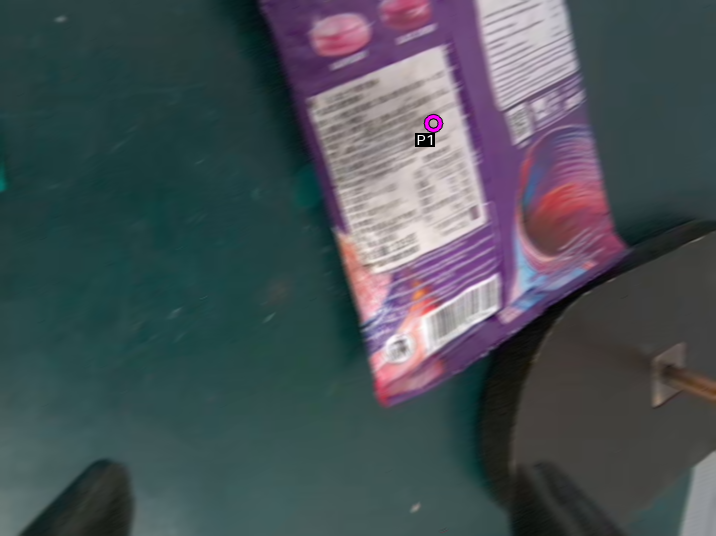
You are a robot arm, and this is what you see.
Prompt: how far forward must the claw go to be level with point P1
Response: 10.7 cm.

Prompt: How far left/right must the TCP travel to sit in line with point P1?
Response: Right by 4.1 cm.

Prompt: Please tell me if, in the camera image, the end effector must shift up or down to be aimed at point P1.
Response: Up.

